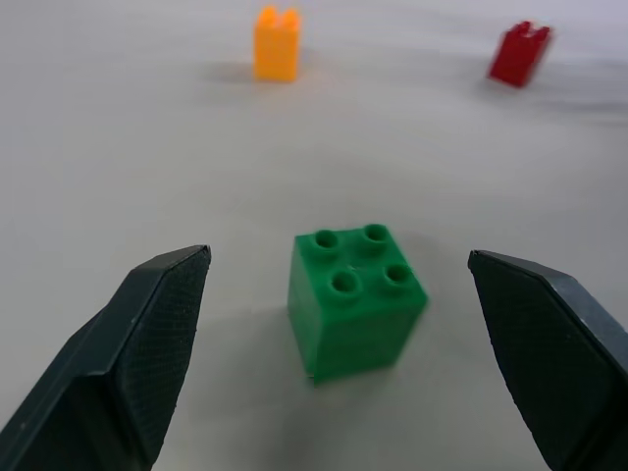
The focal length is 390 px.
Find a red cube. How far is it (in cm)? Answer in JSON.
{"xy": [524, 43], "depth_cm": 29.5}
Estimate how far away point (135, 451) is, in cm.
6.3
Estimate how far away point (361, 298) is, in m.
0.11
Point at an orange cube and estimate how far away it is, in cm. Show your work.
Location: (278, 31)
Edges: (254, 43), (298, 43)
Size in the image = 298 - 254 = 44 px
Physical size ≈ 3.0 cm
Distance from the camera = focal length · physical size / size in the image = 390 · 3.0 / 44 = 26.6 cm
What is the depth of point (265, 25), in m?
0.26
